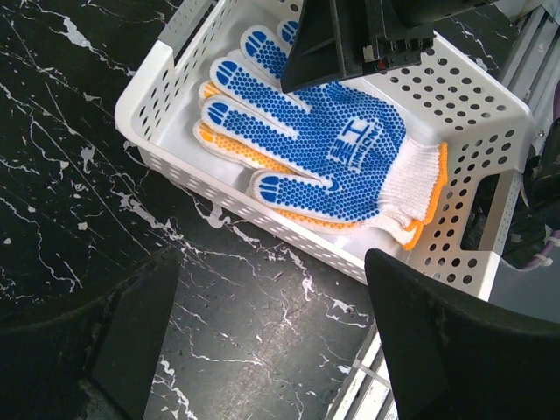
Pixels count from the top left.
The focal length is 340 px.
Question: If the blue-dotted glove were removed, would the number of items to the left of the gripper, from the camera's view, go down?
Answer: No

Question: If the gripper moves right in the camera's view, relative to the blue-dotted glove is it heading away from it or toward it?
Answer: Toward it

